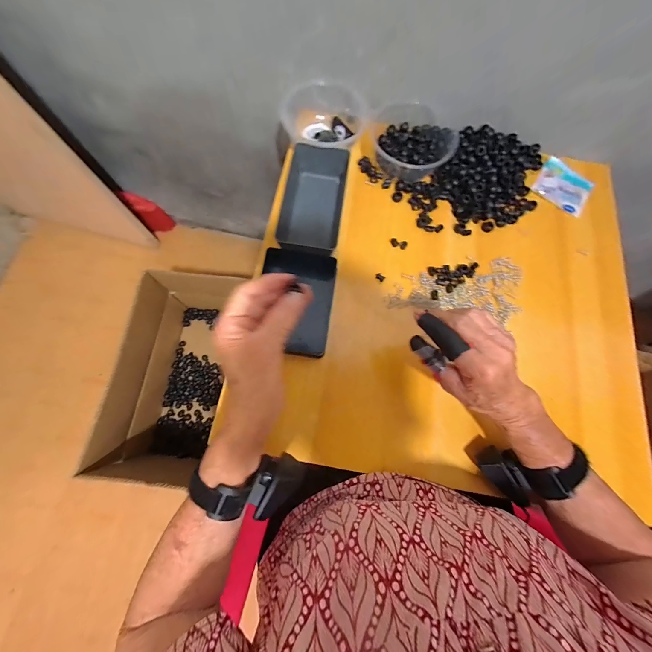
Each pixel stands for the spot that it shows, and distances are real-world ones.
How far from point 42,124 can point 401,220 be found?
0.76 metres

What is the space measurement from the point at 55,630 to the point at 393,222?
1.20 metres

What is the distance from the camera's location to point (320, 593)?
0.22 m

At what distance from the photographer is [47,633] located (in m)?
0.67

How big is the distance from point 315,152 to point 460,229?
0.892ft

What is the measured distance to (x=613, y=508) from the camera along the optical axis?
28.2 centimetres

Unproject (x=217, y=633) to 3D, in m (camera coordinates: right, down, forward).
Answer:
(-0.080, 0.227, 0.206)

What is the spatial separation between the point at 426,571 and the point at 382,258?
0.38 m

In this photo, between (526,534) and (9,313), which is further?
(9,313)

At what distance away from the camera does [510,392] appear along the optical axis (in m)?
0.28

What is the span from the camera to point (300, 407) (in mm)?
370

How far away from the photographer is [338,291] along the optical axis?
433mm

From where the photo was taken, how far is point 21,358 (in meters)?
0.83

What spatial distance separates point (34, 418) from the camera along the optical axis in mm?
807

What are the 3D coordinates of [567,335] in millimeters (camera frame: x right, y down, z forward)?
(372, 15, 429)

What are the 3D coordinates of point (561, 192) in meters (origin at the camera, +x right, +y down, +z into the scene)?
(0.425, -0.241, 0.503)

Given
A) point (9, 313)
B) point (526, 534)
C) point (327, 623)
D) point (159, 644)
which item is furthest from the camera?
point (9, 313)

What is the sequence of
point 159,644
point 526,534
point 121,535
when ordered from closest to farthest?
point 159,644 < point 526,534 < point 121,535

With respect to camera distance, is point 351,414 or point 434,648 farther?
point 351,414

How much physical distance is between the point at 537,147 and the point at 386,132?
0.914ft

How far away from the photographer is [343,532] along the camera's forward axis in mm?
261

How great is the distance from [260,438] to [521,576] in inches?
9.23

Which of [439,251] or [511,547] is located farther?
[439,251]
